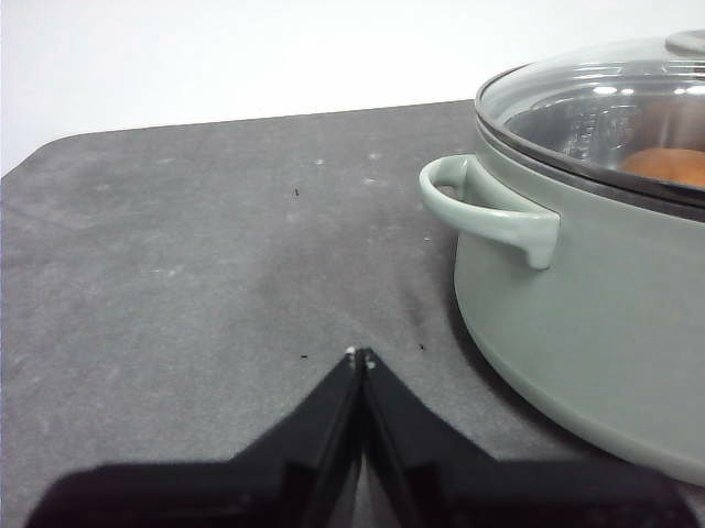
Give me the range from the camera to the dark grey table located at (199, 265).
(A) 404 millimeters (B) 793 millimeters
(A) 404 millimeters
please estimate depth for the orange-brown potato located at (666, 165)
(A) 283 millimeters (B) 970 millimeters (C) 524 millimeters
(A) 283 millimeters
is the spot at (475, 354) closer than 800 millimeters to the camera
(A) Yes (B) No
(A) Yes
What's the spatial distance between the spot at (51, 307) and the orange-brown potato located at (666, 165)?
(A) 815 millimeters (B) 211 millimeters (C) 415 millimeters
(C) 415 millimeters
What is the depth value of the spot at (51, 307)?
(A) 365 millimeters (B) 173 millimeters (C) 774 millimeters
(A) 365 millimeters
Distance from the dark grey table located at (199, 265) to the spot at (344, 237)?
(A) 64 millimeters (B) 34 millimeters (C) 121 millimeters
(C) 121 millimeters
